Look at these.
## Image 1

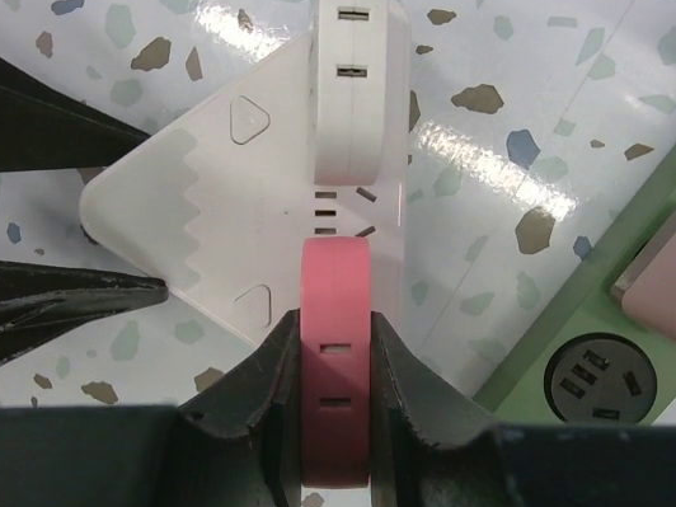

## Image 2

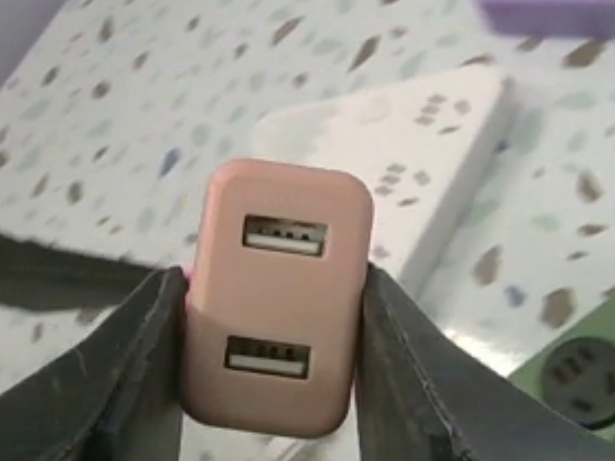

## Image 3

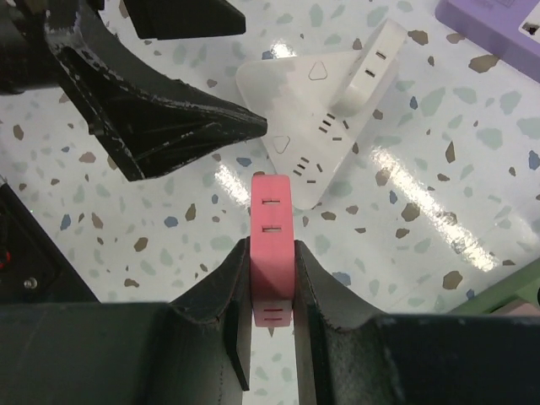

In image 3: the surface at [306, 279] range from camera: 9.7cm
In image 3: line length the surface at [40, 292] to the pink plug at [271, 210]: 39.3cm
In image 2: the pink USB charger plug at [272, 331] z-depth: 12.4cm
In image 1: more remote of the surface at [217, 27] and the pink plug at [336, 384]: the surface at [217, 27]
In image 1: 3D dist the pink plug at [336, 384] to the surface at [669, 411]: 16.2cm
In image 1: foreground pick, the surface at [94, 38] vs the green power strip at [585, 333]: the green power strip at [585, 333]
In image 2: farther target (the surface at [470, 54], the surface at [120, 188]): the surface at [120, 188]
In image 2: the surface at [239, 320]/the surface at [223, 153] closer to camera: the surface at [239, 320]
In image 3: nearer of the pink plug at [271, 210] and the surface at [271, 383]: the pink plug at [271, 210]
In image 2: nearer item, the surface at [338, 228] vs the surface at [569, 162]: the surface at [338, 228]
